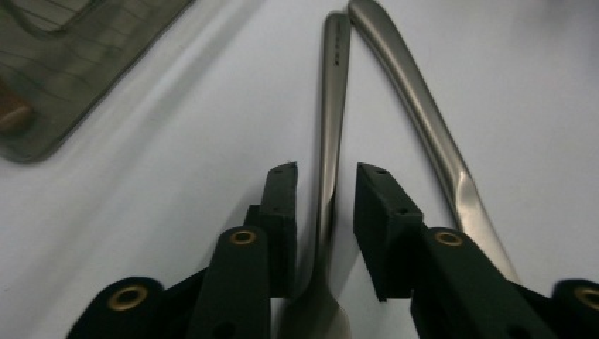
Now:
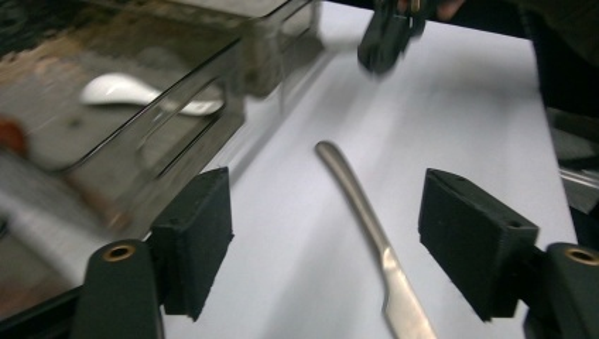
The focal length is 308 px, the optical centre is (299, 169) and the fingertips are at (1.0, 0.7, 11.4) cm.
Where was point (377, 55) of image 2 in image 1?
out of view
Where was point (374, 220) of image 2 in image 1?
[443, 131]
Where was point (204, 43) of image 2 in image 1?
out of view
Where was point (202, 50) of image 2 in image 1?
out of view
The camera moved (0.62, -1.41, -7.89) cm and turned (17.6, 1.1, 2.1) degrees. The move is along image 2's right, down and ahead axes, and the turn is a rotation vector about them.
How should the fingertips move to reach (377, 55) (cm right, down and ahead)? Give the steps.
Match in image 1: out of view, so can't triangulate
Estimated depth ≈ 19.6 cm
Right of the camera = (x - centre x) × depth / focal length = (377 - 299) × 19.6 / 308 = 5.0 cm
Down from the camera = (y - centre y) × depth / focal length = (55 - 169) × 19.6 / 308 = -7.3 cm
Offset = (right, down, depth) - fingertips = (5.0, -7.3, 19.6) - (1.0, 0.7, 11.4) = (4.0, -8.0, 8.2) cm
Would the fingertips close on that exact spot? no
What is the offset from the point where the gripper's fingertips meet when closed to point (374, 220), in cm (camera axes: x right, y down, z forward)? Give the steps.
Match in image 1: (443, 131)
Lens distortion: small
Without the rotation = (443, 131) rotated by (-17.6, -1.1, -2.1) degrees = (437, 221)
Parallax in x = 437 - 374 = 63 px
Pixels from centre = 437 - 299 = 138 px
Depth = (focal length × move right - pixels from centre × move ahead) / parallax = (308 × 0.62 - 138 × (-7.89)) / 63 = (190.96 - (-1088.82)) / 63 = 1279.78 / 63 = 20.3 cm
Right of the camera = (x - centre x) × depth / focal length = (374 - 299) × 20.3 / 308 = 4.9 cm
Down from the camera = (y - centre y) × depth / focal length = (220 - 169) × 20.3 / 308 = 3.4 cm
Offset = (right, down, depth) - fingertips = (4.9, 3.4, 20.3) - (1.0, 0.7, 11.4) = (3.9, 2.7, 8.9) cm
Would the fingertips close on that exact spot? no
